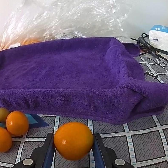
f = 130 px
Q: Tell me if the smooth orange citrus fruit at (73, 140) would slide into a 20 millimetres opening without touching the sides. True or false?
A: false
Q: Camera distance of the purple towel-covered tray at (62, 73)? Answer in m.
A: 0.241 metres
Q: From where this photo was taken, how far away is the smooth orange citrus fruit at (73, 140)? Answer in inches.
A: 3.8 inches
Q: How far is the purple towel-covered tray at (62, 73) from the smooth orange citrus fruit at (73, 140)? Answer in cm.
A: 16.9 centimetres
